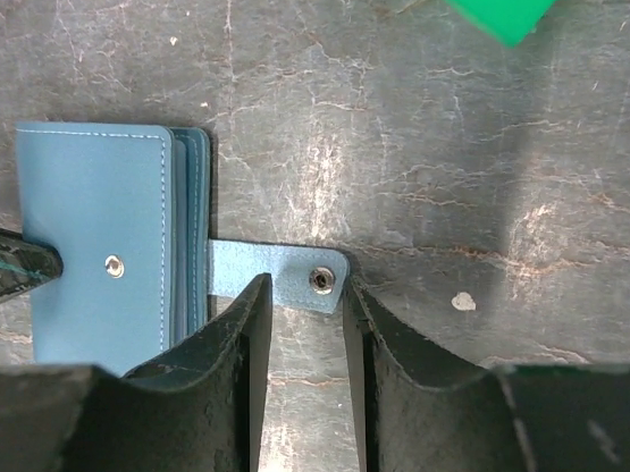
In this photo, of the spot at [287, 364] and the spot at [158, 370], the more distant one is the spot at [287, 364].
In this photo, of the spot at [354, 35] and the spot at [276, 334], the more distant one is the spot at [276, 334].
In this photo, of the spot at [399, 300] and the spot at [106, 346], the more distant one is the spot at [106, 346].
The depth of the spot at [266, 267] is 0.163 m.
